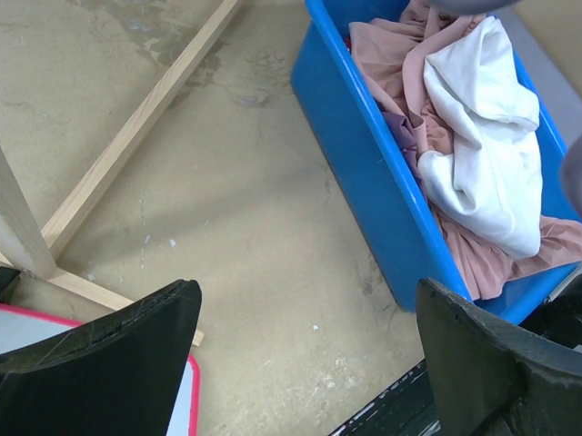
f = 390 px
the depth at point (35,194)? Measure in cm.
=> 33.9cm.
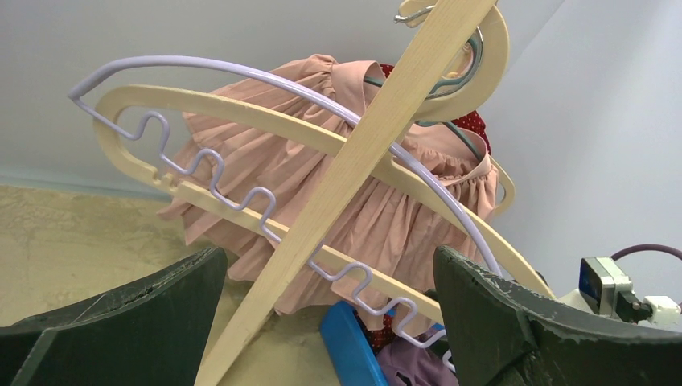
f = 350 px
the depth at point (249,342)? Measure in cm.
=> 59.1cm.
